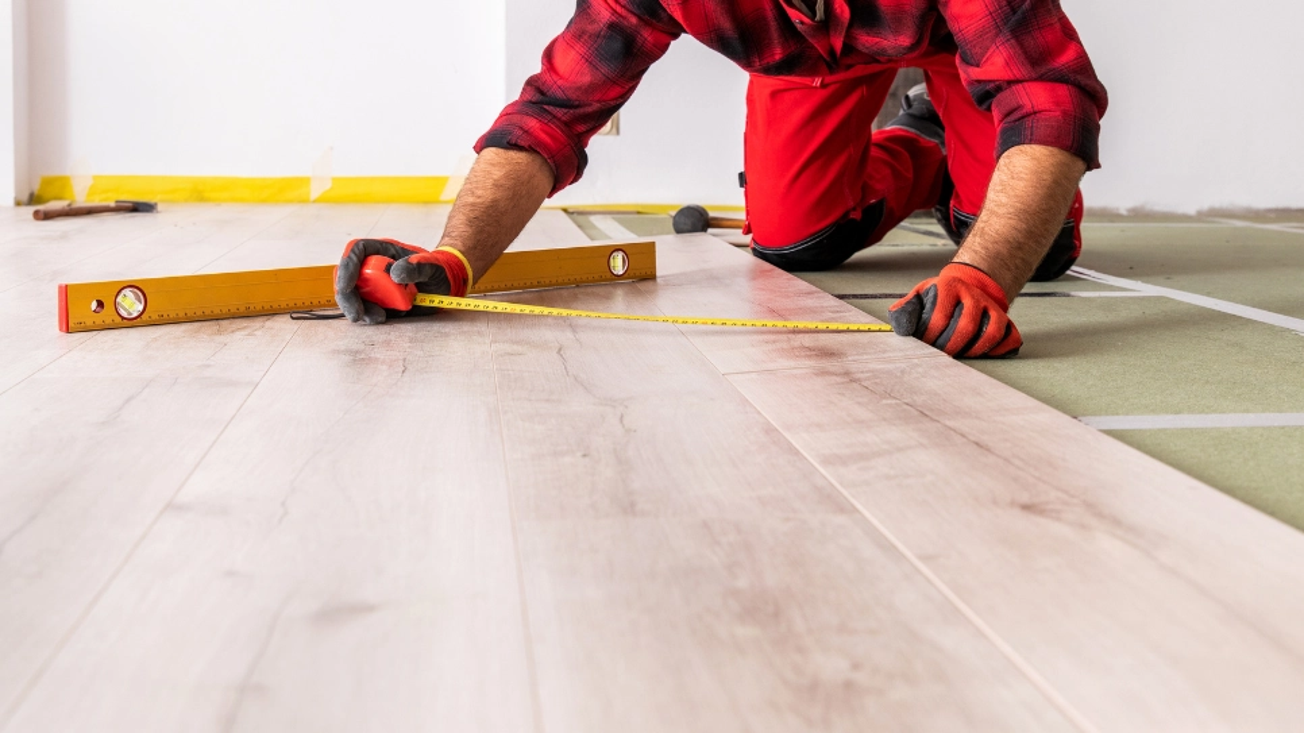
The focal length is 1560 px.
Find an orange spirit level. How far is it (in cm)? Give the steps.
Position in the image: (319, 286)
Endpoints: (60, 311), (655, 258)
Size in pixels = sqrt((655 - 60)^2 + (311 - 258)^2) = 597 px
True size ≈ 67.7 cm
Depth = focal length * true size / size in pixels = 1560 * 67.7 / 597 = 176.9 cm
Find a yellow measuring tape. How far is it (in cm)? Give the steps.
Position in the image: (627, 317)
Endpoints: (416, 301), (890, 330)
Size in pixels = sqrt((890 - 416)^2 + (330 - 301)^2) = 475 px
True size ≈ 52.7 cm
Depth = focal length * true size / size in pixels = 1560 * 52.7 / 475 = 173.1 cm
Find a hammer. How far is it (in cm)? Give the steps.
Position in the image: (93, 209)
Endpoints: (31, 213), (157, 205)
Size in pixels = sqrt((157 - 31)^2 + (213 - 205)^2) = 126 px
True size ≈ 23.0 cm
Depth = focal length * true size / size in pixels = 1560 * 23.0 / 126 = 284.8 cm
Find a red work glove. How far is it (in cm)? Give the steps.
Position in the image: (401, 272)
Endpoints: (335, 284), (469, 267)
Size in pixels = sqrt((469 - 335)^2 + (284 - 267)^2) = 135 px
True size ≈ 14.6 cm
Depth = focal length * true size / size in pixels = 1560 * 14.6 / 135 = 168.7 cm
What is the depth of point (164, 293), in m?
1.69
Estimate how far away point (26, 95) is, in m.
3.26
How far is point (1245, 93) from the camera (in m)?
3.39
